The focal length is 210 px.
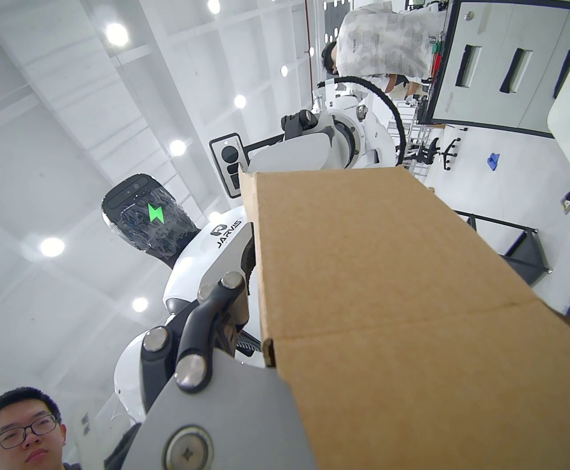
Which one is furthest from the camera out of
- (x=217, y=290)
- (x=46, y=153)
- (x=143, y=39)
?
(x=143, y=39)

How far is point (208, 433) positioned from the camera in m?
0.047

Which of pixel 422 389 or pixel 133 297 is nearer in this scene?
pixel 422 389

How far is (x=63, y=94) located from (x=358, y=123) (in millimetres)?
4626

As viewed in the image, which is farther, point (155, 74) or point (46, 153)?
point (155, 74)

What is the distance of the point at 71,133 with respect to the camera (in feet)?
10.307

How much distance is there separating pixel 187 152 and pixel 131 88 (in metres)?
1.376

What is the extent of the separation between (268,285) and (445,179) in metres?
4.892

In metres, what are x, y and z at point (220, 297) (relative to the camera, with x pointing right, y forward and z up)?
(-0.021, 0.082, -0.026)

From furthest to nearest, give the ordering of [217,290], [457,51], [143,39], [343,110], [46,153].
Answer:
[143,39], [46,153], [457,51], [343,110], [217,290]

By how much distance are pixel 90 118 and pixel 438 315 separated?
474.5 cm

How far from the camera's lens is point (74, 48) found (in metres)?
2.906

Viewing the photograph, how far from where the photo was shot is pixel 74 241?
11.447 ft

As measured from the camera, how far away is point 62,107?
2.984 meters

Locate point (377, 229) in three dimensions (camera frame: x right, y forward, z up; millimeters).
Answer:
(42, 87, -1)

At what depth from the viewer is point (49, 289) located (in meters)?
3.341

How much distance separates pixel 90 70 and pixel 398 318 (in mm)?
4926

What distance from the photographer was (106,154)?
353.9cm

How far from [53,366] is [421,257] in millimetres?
5841

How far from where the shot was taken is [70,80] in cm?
297.9

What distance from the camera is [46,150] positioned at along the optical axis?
2984 millimetres

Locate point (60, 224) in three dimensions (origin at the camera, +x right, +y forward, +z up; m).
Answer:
(-3.437, 3.298, 0.073)

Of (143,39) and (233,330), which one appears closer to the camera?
(233,330)
